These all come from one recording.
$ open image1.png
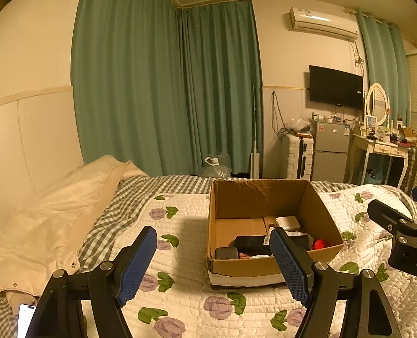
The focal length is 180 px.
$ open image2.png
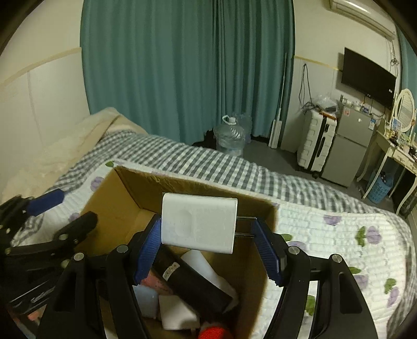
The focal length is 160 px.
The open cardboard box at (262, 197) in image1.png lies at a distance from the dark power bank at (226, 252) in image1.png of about 0.16 m.
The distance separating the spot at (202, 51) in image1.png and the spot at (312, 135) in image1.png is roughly 1.65 m.
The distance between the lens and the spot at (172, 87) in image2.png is 1.22 m.
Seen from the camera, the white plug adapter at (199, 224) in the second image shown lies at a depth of 0.10 m.
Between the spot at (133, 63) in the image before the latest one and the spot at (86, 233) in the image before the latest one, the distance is 1.31 m.
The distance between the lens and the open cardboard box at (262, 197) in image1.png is 0.39 m.
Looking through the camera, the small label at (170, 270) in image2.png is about 0.17 m away.
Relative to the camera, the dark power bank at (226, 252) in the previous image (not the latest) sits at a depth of 0.29 m.
